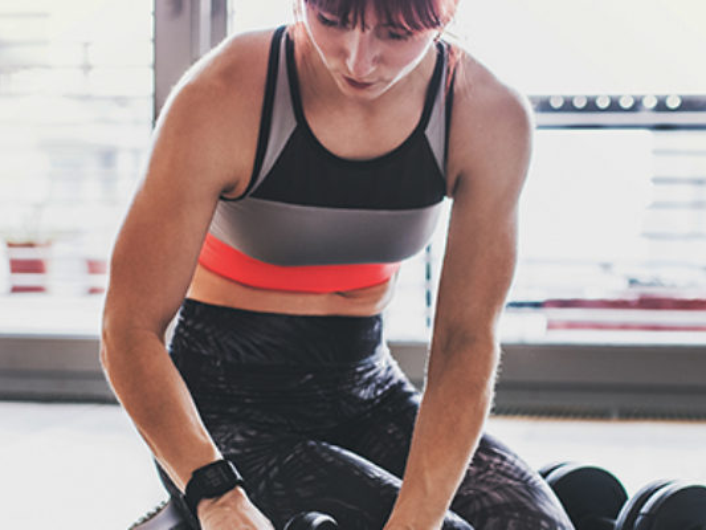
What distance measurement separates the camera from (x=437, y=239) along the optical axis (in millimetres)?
2368

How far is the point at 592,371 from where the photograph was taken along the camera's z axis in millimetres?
2233

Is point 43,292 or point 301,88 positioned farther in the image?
point 43,292

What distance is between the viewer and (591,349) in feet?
7.31

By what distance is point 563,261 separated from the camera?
2292mm

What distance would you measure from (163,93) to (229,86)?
136 centimetres

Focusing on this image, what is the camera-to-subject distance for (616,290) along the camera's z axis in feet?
7.50

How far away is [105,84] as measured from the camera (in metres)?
2.45

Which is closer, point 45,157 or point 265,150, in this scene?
point 265,150

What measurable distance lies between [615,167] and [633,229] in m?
0.14

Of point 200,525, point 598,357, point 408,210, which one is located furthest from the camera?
point 598,357

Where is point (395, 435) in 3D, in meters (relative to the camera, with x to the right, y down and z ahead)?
(0.05, 0.19, 1.19)

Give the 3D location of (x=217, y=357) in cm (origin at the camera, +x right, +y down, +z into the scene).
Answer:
(-15, 10, 120)

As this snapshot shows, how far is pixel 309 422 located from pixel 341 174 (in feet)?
0.97

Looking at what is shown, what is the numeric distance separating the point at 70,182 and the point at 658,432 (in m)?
1.44

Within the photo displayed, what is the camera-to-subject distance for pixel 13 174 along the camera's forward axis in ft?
8.29

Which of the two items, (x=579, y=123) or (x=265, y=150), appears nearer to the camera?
(x=265, y=150)

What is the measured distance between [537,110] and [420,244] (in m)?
1.20

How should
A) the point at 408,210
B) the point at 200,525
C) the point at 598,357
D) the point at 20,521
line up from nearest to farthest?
the point at 200,525 → the point at 408,210 → the point at 20,521 → the point at 598,357

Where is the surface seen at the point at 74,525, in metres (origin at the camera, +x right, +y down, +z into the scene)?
(-0.36, 0.34, 1.39)

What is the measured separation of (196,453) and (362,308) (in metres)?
0.37

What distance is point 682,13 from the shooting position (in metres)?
2.22

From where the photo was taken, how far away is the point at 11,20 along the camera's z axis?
249 centimetres
